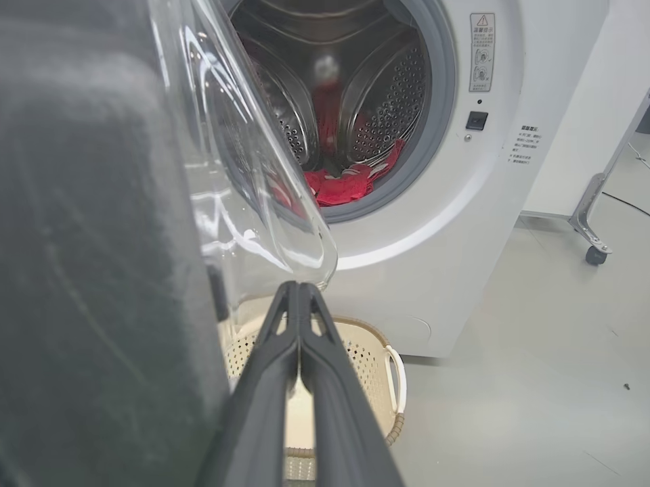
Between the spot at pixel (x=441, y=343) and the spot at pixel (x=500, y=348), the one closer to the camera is the spot at pixel (x=441, y=343).
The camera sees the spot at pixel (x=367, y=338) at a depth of 554mm.
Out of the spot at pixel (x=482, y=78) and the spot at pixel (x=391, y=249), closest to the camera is the spot at pixel (x=482, y=78).
